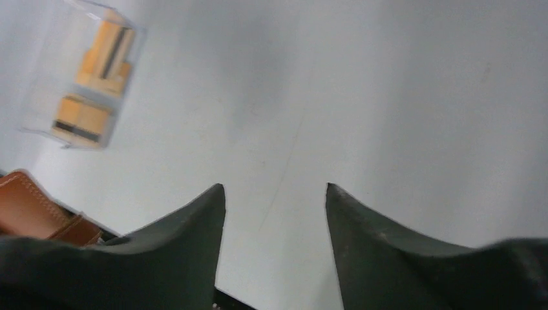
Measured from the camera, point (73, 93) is 45.6 centimetres away.
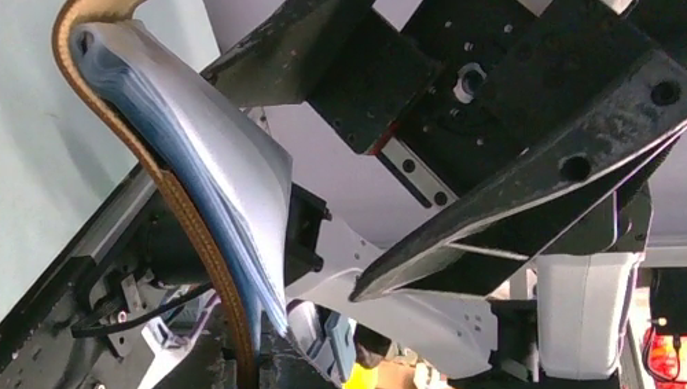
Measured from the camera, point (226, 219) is 10.1 centimetres away.
